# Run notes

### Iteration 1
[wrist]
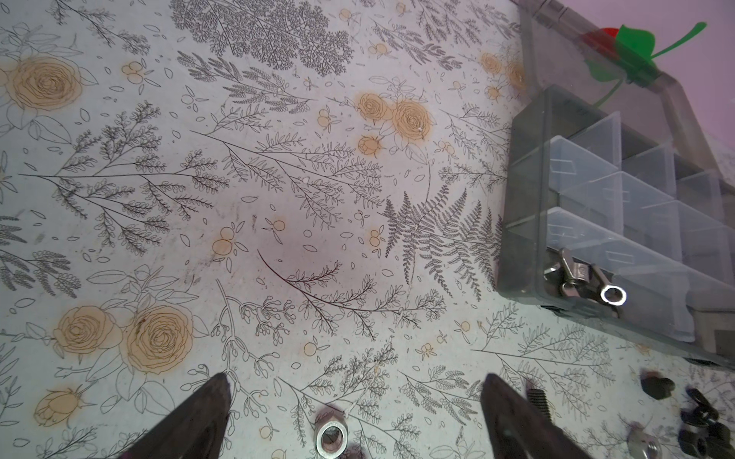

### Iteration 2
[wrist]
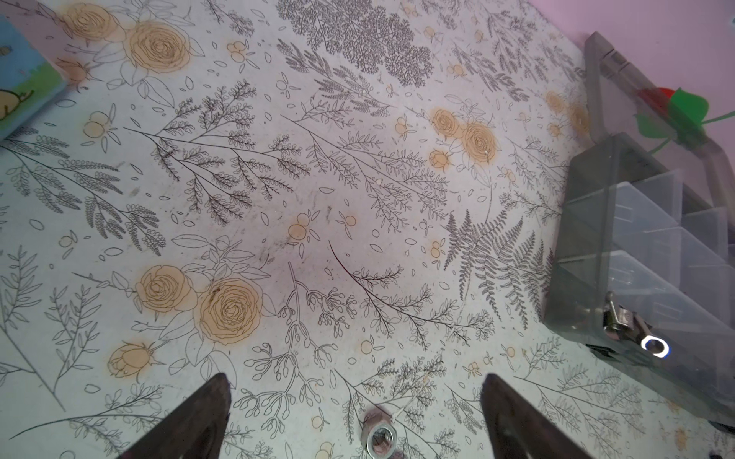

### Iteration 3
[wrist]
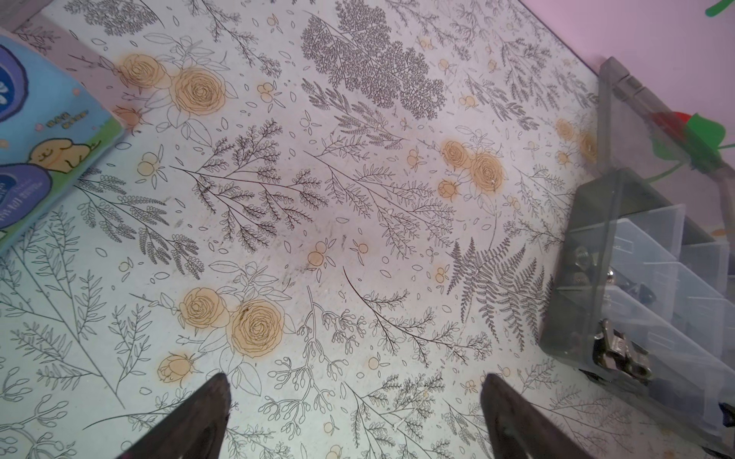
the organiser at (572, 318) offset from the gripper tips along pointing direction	12.0 cm
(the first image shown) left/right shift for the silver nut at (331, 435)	1.7 cm to the left
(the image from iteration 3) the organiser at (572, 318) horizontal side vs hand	Right
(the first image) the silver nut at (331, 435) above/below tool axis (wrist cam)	10.8 cm down
